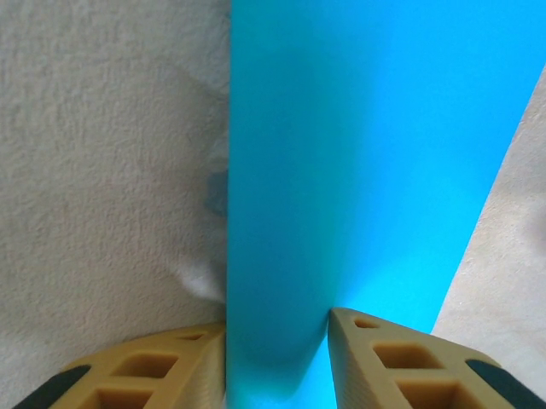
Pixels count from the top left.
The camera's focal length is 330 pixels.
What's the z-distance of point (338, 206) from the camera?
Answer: 8.3 cm
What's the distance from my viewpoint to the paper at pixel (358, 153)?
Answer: 7.8 cm
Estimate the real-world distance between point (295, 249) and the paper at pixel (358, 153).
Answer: 2.7 cm
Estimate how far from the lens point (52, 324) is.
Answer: 6.8 cm
